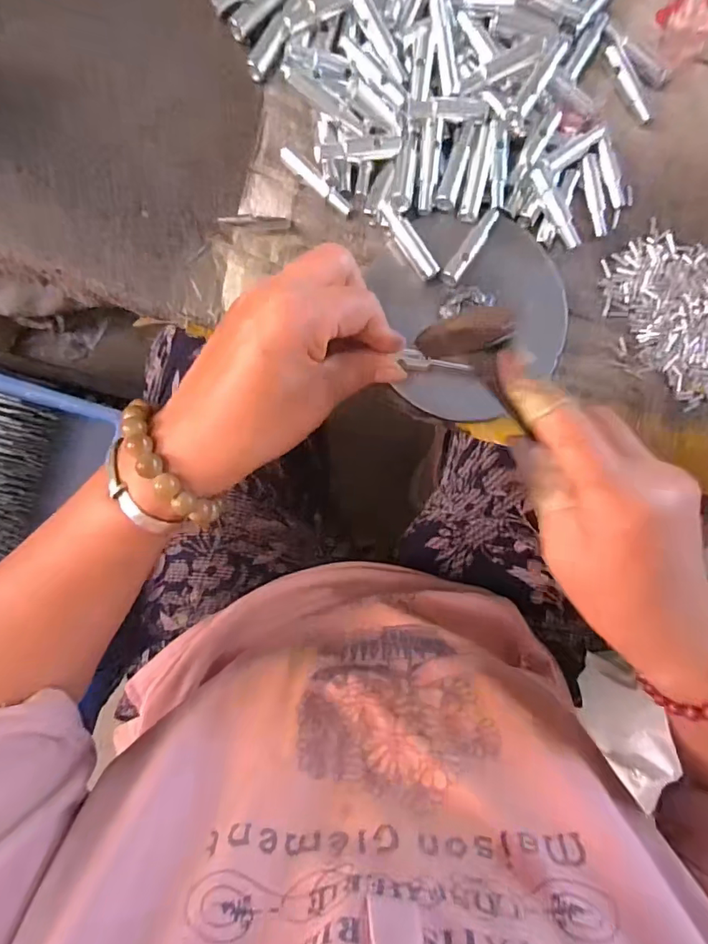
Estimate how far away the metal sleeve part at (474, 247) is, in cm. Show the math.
Endpoints: (497, 209), (445, 283)
Actual size ≈ 5.4 cm
Size in the image = √((497 − 445)² + (283 − 209)²) = 90 px
Focal length ≈ 490 px
Depth = focal length × actual size / size in the image = 490 × 5.4 / 90 = 29.4 cm
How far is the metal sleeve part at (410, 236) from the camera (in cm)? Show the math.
Endpoints: (379, 201), (433, 279)
Actual size ≈ 5.6 cm
Size in the image = √((433 − 379)² + (279 − 201)²) = 95 px
Depth = focal length × actual size / size in the image = 490 × 5.6 / 95 = 28.9 cm
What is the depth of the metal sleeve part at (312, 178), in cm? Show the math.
Endpoints: (280, 150), (351, 213)
Actual size ≈ 5.7 cm
Size in the image = √((351 − 280)² + (213 − 150)²) = 95 px
Depth = focal length × actual size / size in the image = 490 × 5.7 / 95 = 29.4 cm
